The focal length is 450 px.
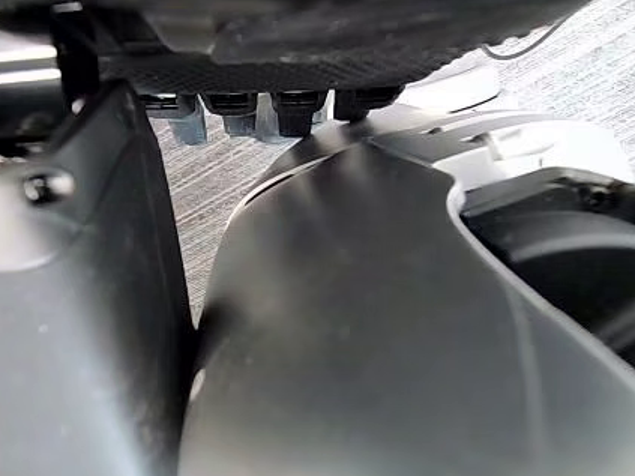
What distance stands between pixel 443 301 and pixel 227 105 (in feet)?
0.227

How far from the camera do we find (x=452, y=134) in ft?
0.385

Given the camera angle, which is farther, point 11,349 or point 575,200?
point 575,200

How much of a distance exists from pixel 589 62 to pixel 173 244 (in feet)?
2.472

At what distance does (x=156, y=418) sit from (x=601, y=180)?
0.266 feet

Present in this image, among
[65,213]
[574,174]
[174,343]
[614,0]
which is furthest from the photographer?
[614,0]

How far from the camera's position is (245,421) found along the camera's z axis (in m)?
0.062

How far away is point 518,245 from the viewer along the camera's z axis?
7.4 cm

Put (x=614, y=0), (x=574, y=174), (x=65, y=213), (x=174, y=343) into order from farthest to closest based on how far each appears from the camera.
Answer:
(x=614, y=0), (x=574, y=174), (x=174, y=343), (x=65, y=213)

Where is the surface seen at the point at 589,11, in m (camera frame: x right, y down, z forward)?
(0.359, -0.302, 0.649)

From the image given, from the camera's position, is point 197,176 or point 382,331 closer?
point 382,331

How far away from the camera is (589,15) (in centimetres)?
65.1

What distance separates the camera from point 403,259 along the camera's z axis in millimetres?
74

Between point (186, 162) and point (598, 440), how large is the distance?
2.337ft

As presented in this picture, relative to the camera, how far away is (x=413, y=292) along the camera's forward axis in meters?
0.068

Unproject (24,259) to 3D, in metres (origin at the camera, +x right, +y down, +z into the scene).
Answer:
(-0.030, 0.002, 0.043)

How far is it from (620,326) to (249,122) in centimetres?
9.4

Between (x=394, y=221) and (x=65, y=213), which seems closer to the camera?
(x=65, y=213)

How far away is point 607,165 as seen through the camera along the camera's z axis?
118mm

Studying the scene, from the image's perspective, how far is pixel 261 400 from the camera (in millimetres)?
64

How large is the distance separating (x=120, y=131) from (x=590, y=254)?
6.8 centimetres

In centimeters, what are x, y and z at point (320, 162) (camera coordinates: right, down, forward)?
(0.1, -1.9, 11.7)

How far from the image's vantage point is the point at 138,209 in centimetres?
5.8
